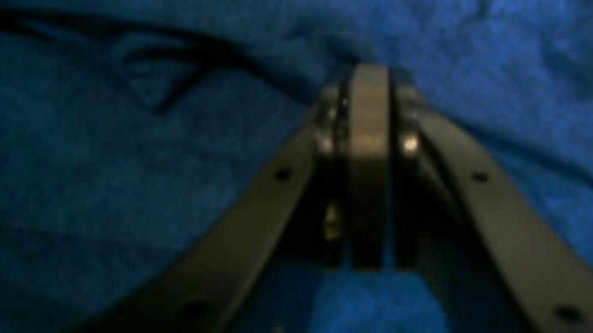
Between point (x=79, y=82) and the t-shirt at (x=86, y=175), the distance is 2.7 cm.
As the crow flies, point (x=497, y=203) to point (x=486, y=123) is 6.4 cm.
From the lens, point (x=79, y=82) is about 14.8 cm away.
